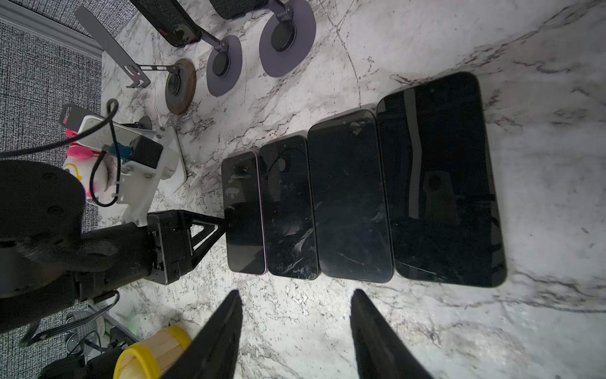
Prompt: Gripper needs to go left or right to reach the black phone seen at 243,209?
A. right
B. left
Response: B.

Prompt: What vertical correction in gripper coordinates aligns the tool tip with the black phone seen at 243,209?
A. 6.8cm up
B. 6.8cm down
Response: B.

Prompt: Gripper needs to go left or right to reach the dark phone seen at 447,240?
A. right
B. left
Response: A.

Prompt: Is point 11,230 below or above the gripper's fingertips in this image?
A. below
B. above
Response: B.

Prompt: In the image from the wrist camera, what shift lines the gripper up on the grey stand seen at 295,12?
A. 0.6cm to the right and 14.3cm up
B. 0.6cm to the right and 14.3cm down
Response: A.

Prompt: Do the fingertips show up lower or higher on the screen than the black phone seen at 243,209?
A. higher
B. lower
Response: B.

